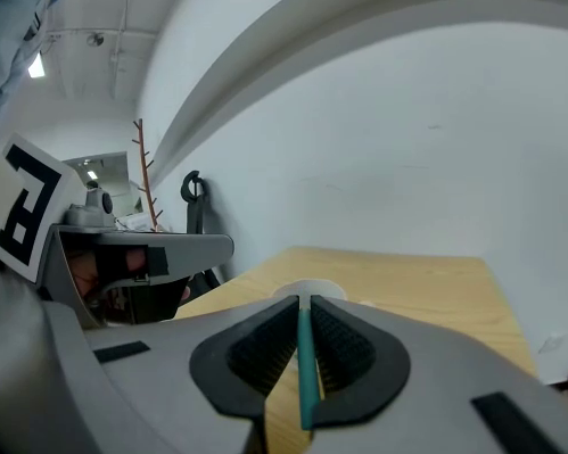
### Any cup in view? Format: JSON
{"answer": true}

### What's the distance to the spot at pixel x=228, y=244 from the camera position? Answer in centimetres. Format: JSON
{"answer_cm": 15.7}

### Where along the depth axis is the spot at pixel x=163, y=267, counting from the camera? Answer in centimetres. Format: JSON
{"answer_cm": 10.9}

